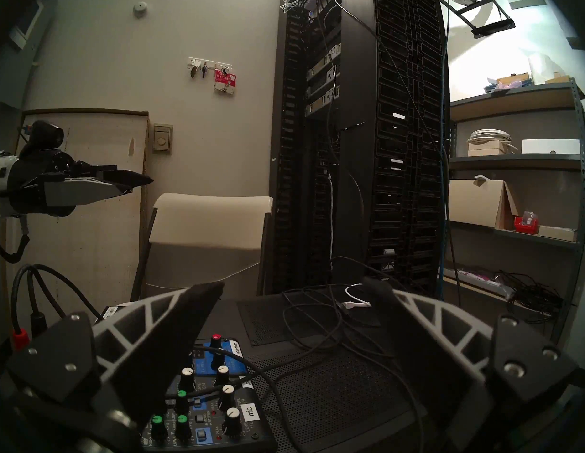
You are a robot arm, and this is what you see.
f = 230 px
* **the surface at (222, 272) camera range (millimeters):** 1207
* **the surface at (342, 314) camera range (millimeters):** 387
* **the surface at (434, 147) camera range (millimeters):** 609
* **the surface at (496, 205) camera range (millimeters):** 1019
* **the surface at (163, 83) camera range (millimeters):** 967
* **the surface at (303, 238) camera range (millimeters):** 1191
